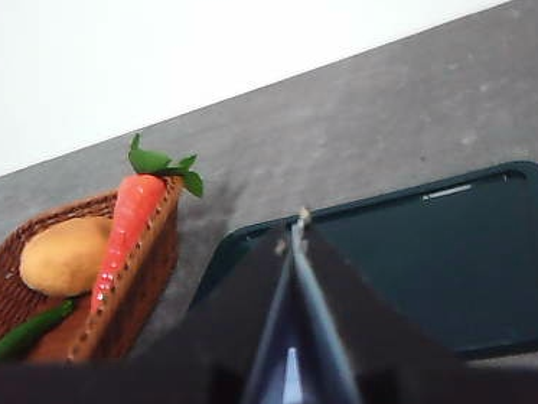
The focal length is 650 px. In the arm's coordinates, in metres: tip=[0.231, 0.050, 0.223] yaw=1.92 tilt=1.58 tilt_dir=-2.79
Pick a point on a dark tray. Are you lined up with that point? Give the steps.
Dark tray: pixel (455, 253)
Spot straight below the gripper: below the picture
Error right in the picture ≈ 0.035 m
Error up in the picture ≈ 0.257 m
Picture right, in the arm's axes = (cos(yaw), sin(yaw)) = (cos(1.92), sin(1.92)) = (-0.342, 0.940)
Picture up, in the arm's axes = (-sin(yaw), cos(yaw)) = (-0.940, -0.342)
Move = error right * picture right + error up * picture up = 0.035 * (-0.342, 0.940) + 0.257 * (-0.940, -0.342) = (-0.254, -0.055) m
New position = tip + move = (0.231, 0.050) + (-0.254, -0.055) = (-0.023, -0.005) m
Length of the move = sqrt((-0.254)^2 + (-0.055)^2) = 0.260 m
Lined up (within 0.02 m)? 0.260 >= 0.02, so no
